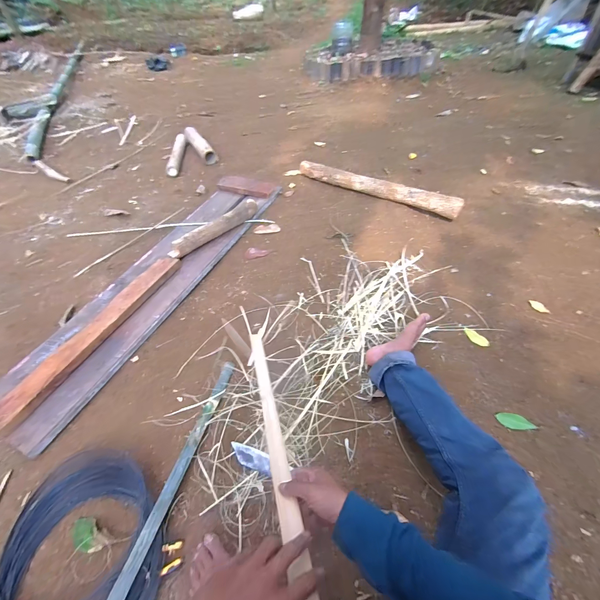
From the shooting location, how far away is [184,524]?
0.641 meters

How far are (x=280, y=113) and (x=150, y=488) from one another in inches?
103.31

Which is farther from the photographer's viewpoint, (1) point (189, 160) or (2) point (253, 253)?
(1) point (189, 160)

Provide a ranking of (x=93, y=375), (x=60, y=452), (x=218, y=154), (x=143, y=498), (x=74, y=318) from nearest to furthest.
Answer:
(x=143, y=498) → (x=60, y=452) → (x=93, y=375) → (x=74, y=318) → (x=218, y=154)

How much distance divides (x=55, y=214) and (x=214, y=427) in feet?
4.793

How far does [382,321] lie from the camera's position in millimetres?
972

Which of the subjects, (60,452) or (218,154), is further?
(218,154)

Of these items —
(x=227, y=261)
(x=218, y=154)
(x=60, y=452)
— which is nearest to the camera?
(x=60, y=452)

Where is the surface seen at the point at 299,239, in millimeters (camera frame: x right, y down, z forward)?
(-3, -281, 1330)

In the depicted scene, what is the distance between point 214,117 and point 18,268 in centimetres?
183.6

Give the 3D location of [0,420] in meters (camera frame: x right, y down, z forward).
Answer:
(-0.793, 0.320, 0.762)

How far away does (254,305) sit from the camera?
106.9cm

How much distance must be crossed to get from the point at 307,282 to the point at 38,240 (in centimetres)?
127.9

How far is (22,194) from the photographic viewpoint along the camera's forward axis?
1627 millimetres

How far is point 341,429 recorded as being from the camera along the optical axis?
761 millimetres

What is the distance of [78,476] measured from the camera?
699 mm

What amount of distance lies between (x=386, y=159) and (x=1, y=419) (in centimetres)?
207.7

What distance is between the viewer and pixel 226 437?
76.0 cm

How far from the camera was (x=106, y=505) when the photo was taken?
0.667 metres

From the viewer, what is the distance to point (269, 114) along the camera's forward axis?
237.3 cm

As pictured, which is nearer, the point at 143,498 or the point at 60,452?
the point at 143,498

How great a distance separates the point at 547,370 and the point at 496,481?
0.547 metres

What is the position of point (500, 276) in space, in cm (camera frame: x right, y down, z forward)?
(76.6, -9.0, 109.8)
